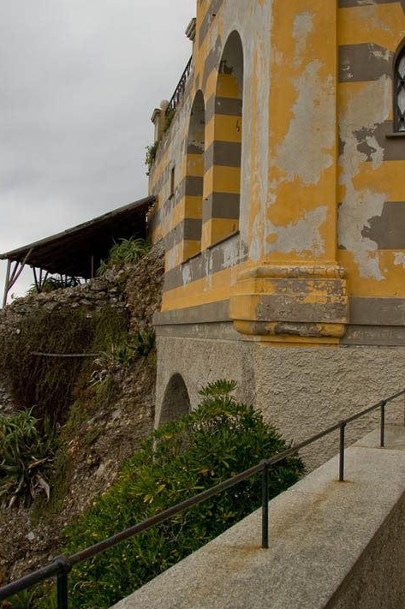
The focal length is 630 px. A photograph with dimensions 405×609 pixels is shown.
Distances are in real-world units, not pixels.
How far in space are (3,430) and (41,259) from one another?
560cm

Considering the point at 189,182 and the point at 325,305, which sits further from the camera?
the point at 189,182

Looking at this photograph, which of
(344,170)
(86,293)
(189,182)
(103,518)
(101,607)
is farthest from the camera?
(86,293)

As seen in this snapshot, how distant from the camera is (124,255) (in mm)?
15258

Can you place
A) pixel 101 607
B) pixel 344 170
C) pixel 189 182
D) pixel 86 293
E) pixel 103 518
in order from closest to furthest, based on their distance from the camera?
1. pixel 101 607
2. pixel 103 518
3. pixel 344 170
4. pixel 189 182
5. pixel 86 293

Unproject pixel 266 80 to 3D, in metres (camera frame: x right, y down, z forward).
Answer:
(0.63, -2.18, 6.03)

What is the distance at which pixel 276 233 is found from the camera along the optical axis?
5.84 meters

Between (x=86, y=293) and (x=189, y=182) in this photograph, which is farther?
(x=86, y=293)

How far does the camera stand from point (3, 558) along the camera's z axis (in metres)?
11.8

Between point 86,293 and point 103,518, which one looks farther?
point 86,293

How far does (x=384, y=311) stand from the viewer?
559 centimetres

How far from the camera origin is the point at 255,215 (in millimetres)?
6148

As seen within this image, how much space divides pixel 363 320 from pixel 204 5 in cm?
599

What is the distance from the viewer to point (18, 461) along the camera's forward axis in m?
13.2

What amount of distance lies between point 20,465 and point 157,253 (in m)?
5.29

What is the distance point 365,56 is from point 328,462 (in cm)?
380

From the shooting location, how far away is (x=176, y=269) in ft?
36.6

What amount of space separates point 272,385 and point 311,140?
2320 millimetres

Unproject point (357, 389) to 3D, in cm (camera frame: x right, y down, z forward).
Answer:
(140, 76, 564)

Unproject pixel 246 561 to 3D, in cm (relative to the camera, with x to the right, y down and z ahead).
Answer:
(19, 110, 270)

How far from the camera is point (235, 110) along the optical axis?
8.63 m

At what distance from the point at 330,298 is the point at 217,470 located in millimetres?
1932

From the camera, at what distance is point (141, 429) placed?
12318 millimetres
